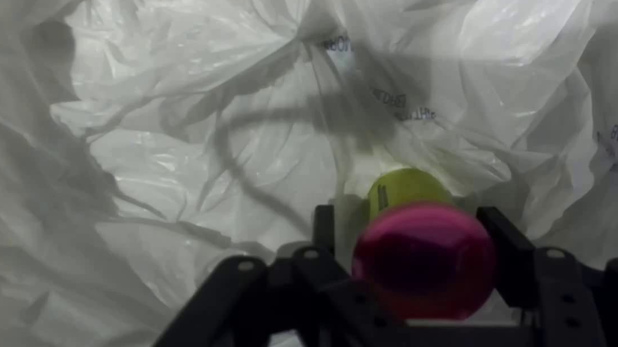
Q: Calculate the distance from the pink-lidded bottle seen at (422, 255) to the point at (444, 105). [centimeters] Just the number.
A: 6.8
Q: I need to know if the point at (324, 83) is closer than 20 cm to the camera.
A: Yes
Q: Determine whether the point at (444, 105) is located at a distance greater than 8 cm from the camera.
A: Yes
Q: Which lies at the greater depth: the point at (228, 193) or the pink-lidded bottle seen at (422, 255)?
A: point at (228, 193)
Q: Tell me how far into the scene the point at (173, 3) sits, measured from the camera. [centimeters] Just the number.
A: 16.6
